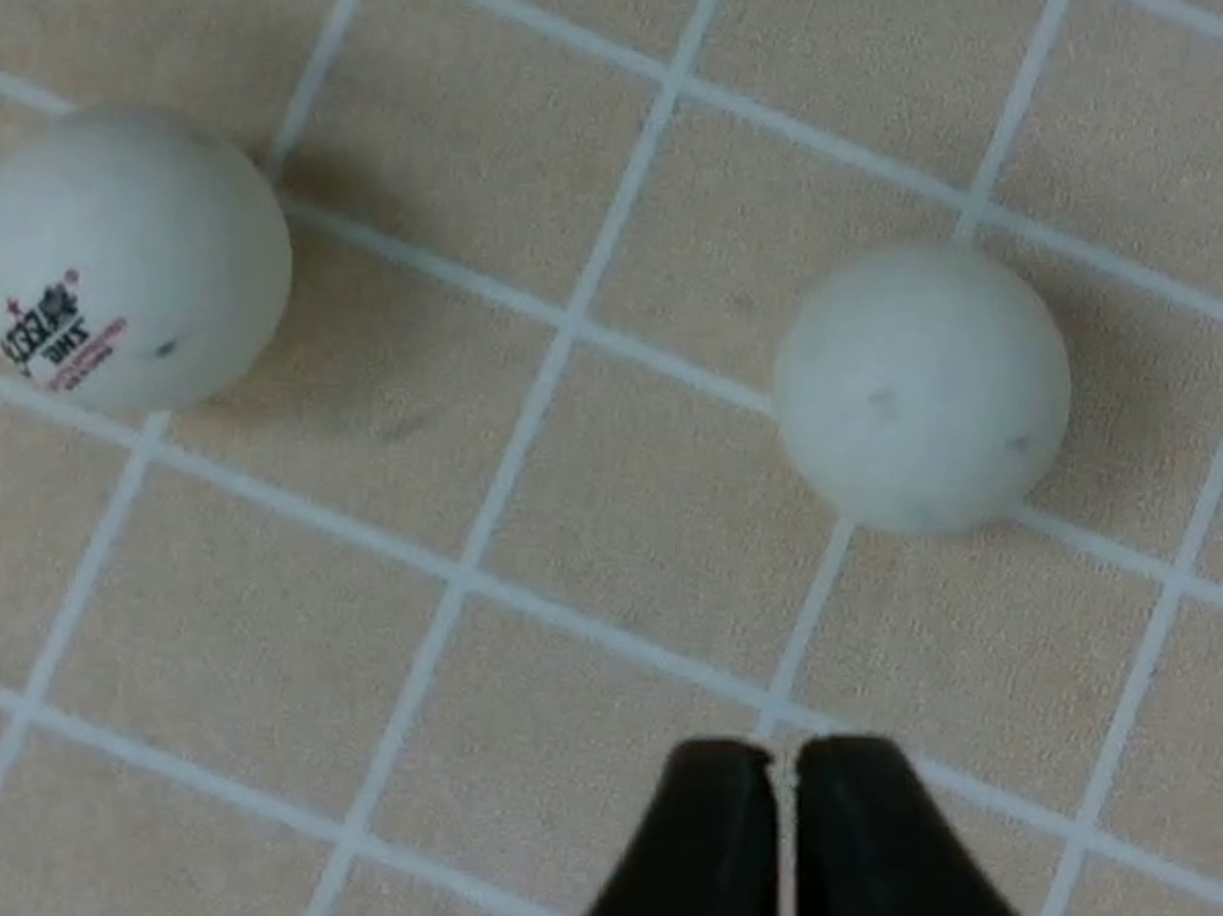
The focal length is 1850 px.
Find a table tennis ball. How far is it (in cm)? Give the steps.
Position in the image: (127, 225)
Opposite edges: (126, 109), (126, 411)
Size in the image = 411 - 109 = 302 px
Real size: about 3.8 cm
Depth = focal length * real size / size in the image = 1850 * 3.8 / 302 = 23.3 cm
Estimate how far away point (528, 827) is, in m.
0.261
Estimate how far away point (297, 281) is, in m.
0.265
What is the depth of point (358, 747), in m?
0.260
